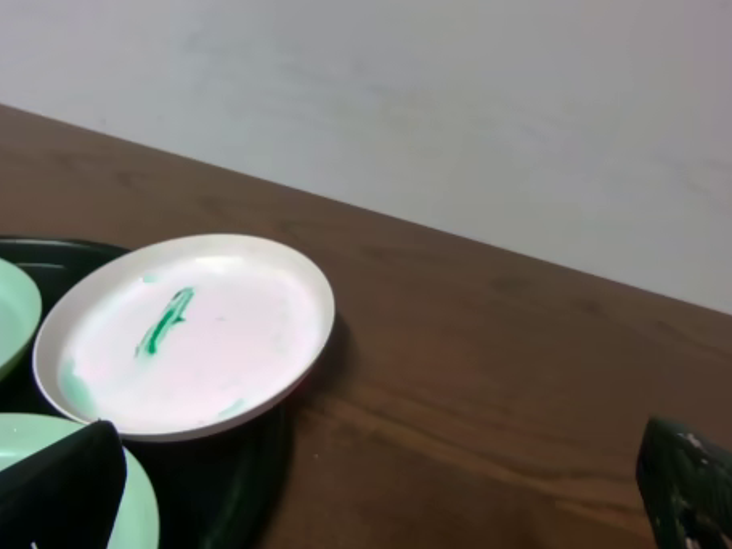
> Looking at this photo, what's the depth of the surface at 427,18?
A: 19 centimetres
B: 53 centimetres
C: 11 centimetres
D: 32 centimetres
B
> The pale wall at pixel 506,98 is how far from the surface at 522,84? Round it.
2 centimetres
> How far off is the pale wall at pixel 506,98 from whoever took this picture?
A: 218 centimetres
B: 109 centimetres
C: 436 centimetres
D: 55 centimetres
D
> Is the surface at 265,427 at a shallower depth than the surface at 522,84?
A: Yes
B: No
A
